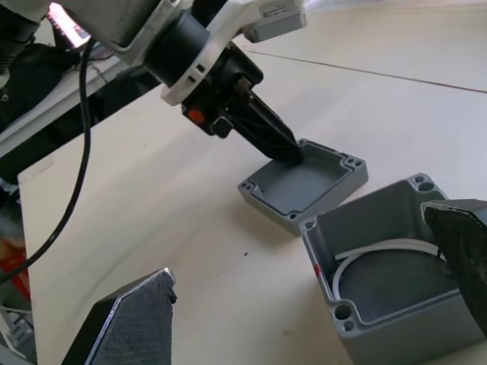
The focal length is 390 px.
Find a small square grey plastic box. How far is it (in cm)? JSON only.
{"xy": [400, 316], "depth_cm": 15.8}
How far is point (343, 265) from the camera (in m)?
0.230
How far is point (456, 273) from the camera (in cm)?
9.4
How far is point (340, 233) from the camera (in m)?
0.230
